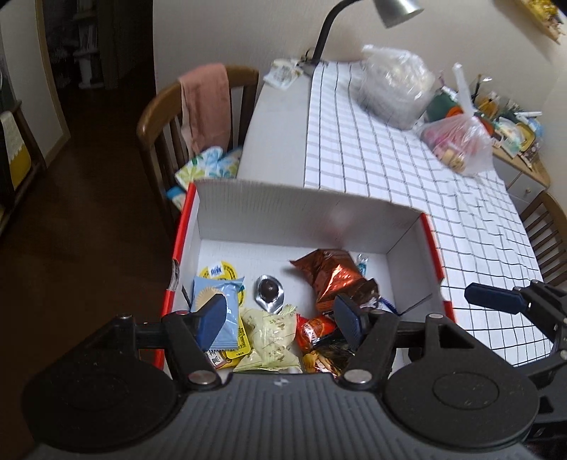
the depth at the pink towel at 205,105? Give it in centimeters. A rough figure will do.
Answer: 62 cm
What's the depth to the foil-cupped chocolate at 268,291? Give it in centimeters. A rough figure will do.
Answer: 32 cm
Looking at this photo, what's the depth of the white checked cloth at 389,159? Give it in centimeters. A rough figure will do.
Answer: 54 cm
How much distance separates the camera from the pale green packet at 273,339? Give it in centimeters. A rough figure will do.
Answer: 24 cm
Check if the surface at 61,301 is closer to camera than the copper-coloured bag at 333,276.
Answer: No
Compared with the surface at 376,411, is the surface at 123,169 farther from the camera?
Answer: Yes
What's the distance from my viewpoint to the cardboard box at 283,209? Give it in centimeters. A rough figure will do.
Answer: 30 cm
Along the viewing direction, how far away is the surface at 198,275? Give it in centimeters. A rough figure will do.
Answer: 32 cm
